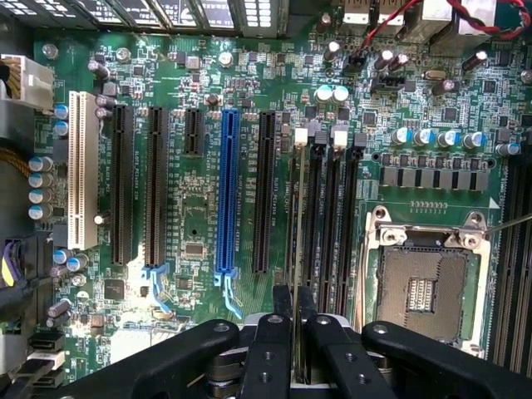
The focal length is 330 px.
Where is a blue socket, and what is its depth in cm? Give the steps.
Location: (226, 191)
Endpoints: (224, 274), (231, 109)
Size in pixels = √((231 - 224)² + (274 - 109)²) = 165 px
True size ≈ 9.0 cm
Distance from the camera = focal length × true size / size in pixels = 330 × 9.0 / 165 = 18.0 cm
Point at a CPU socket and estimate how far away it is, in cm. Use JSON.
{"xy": [424, 287], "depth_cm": 19.0}
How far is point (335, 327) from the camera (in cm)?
10.6
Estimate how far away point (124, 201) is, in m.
0.18
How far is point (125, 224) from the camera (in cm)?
18.3
